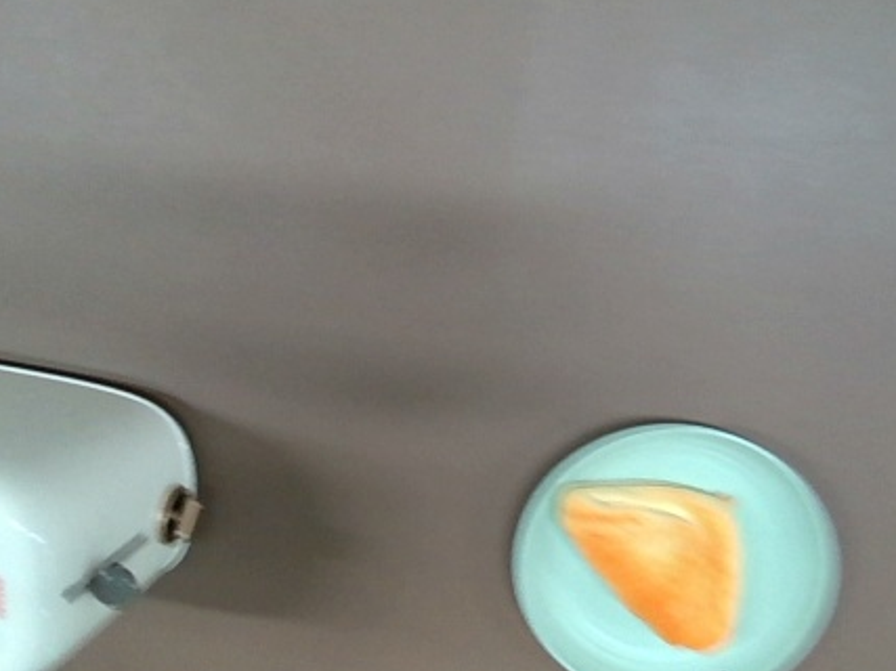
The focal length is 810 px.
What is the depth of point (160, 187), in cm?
50.9
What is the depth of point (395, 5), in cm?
46.7
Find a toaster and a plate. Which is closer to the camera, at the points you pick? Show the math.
Toaster: pixel (11, 495), depth ≈ 40.3 cm
Plate: pixel (555, 600), depth ≈ 54.6 cm
Comparison: 40.3 < 54.6
Closer: toaster
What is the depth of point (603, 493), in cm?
51.6
